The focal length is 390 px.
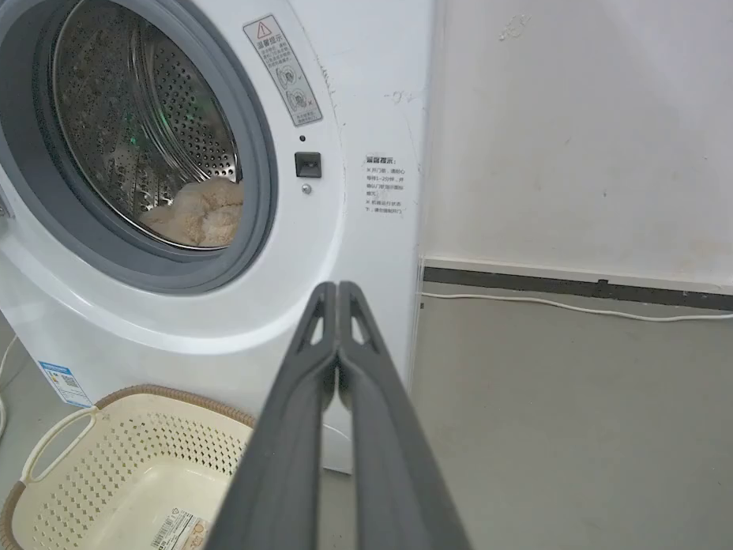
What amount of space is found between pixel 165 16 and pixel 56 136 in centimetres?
29.1

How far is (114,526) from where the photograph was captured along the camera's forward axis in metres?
0.51

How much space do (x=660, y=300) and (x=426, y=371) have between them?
552mm

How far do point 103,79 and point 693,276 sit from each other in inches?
44.55

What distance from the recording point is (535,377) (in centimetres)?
75.6

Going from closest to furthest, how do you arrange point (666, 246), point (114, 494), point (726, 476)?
point (114, 494)
point (726, 476)
point (666, 246)

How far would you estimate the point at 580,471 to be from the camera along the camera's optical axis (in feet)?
2.00

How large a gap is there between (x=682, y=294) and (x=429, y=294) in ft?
1.73

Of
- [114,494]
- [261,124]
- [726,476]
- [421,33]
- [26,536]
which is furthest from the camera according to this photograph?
[726,476]

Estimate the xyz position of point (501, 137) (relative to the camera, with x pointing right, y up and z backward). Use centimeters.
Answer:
(26.3, 27.0, -78.4)

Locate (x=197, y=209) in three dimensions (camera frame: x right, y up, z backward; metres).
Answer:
(-0.262, 0.101, -0.574)

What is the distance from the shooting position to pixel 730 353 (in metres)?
0.80

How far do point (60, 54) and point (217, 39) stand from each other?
0.27 meters

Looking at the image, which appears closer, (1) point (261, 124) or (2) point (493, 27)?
(1) point (261, 124)

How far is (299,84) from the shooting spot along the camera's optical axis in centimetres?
29.3

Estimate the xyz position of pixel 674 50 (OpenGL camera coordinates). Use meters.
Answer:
(0.505, 0.369, -0.658)

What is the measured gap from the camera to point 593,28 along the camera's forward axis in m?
0.66

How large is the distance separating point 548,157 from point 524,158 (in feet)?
0.14

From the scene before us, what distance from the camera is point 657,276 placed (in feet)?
2.86

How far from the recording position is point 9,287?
0.49 m

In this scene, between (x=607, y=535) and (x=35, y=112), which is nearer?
(x=35, y=112)

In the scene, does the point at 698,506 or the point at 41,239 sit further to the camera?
the point at 698,506

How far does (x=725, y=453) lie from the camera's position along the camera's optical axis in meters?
0.63
